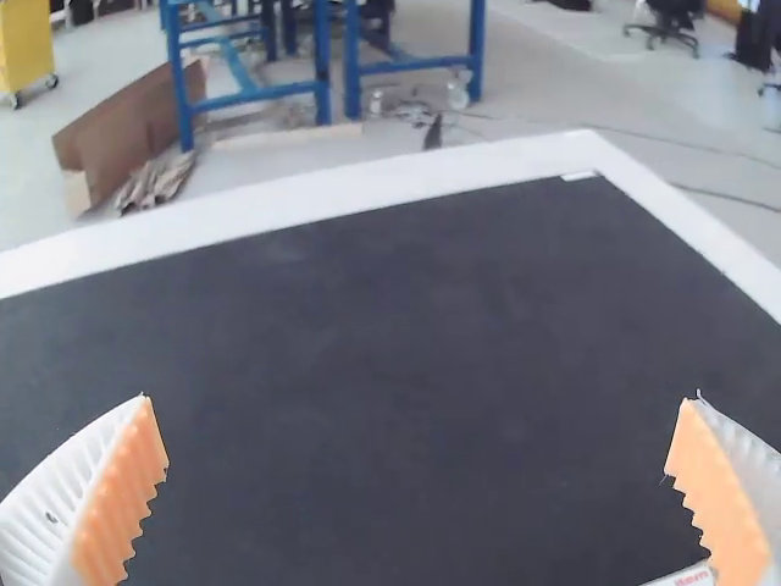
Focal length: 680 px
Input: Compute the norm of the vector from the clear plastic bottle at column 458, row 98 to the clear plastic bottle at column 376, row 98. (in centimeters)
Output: 45.6 centimetres
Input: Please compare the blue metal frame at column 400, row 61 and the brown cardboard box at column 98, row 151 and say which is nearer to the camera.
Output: the brown cardboard box
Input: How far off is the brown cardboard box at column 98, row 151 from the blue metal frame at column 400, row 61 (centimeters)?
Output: 165.7 centimetres
